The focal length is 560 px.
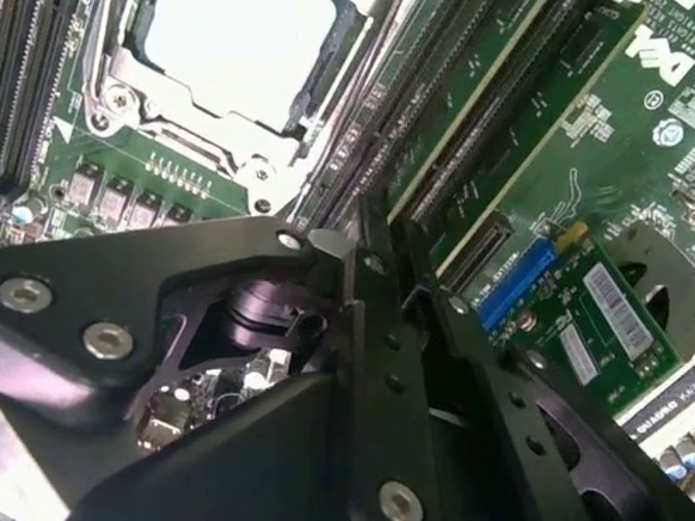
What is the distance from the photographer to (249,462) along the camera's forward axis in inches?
2.71

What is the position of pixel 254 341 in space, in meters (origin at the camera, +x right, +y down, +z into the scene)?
(-0.018, 0.016, 0.111)

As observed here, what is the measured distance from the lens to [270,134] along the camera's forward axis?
16.3 centimetres

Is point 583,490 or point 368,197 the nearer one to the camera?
point 583,490

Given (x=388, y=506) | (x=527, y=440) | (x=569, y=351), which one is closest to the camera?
(x=388, y=506)

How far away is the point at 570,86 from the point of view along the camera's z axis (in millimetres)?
134

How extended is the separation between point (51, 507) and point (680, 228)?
187 millimetres

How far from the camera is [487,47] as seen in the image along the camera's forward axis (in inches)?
5.74

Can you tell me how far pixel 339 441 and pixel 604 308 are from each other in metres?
0.099

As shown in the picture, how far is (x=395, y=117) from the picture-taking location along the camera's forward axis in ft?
0.537

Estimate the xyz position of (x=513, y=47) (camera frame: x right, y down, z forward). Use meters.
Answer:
(0.045, -0.057, 0.149)

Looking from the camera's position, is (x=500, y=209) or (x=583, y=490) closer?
(x=583, y=490)

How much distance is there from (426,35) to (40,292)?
0.392ft

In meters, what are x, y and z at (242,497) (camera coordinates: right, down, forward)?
(-0.012, 0.027, 0.064)

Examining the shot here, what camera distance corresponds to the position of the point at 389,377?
3.44 inches

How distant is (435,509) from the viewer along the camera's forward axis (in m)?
0.067

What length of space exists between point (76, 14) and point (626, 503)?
0.177 metres

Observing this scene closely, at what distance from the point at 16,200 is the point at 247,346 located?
0.119 meters

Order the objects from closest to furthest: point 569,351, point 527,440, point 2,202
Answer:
point 527,440, point 569,351, point 2,202

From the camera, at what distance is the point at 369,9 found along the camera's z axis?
0.145 meters

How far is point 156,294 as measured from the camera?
8.3 centimetres
